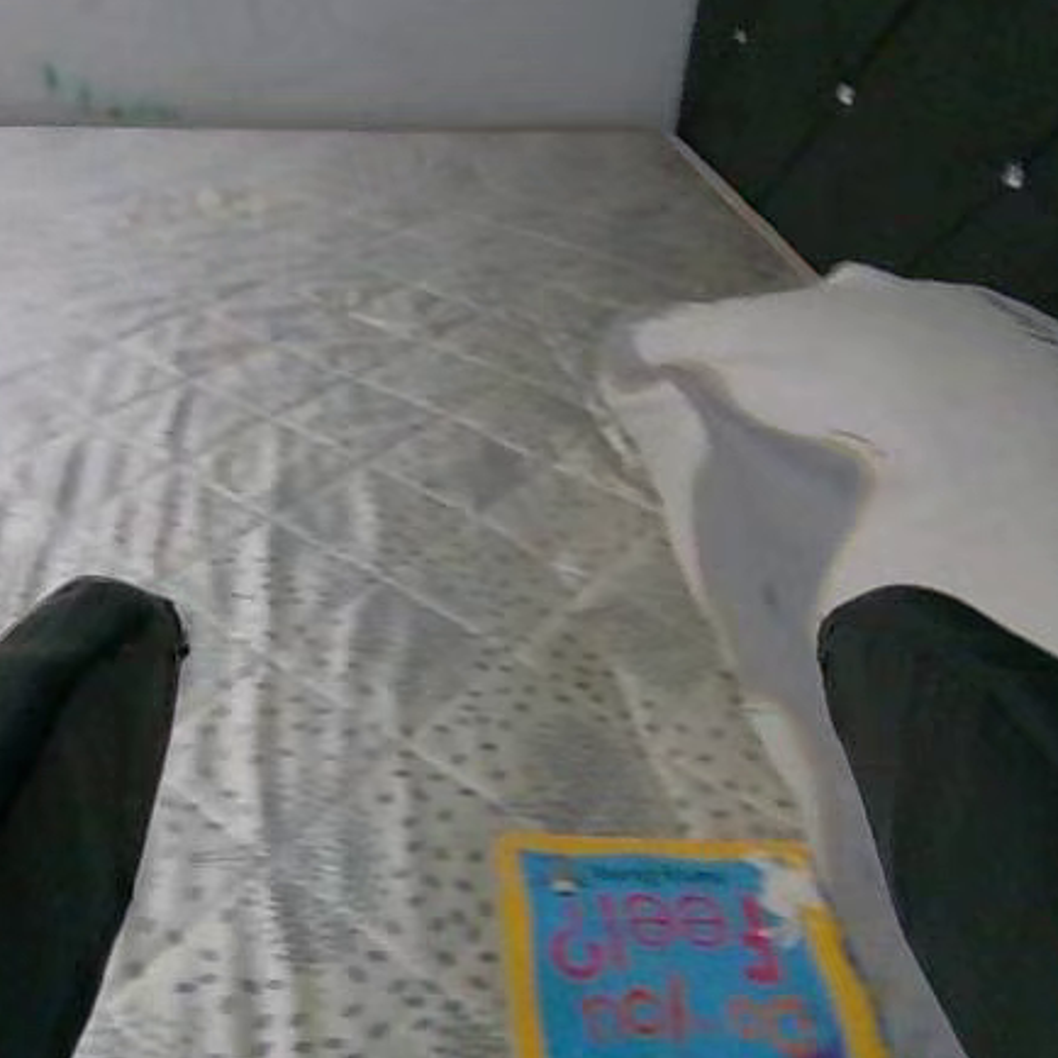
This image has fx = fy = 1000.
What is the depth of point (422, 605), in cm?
63.4
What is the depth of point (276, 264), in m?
1.019
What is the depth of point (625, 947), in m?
0.460
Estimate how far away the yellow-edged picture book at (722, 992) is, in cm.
45.8
